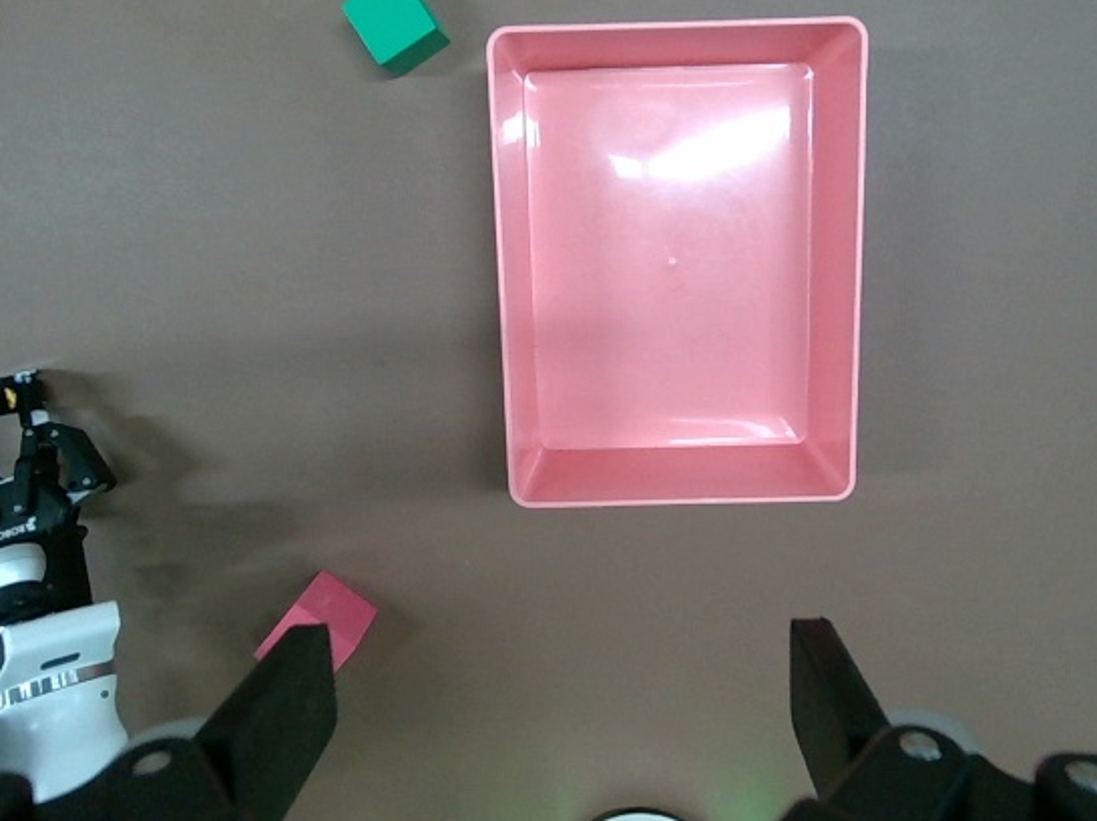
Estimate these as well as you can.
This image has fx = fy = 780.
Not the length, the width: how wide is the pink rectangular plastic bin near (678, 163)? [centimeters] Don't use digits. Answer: Twenty-four centimetres
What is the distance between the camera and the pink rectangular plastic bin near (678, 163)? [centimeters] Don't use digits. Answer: Fifty-nine centimetres
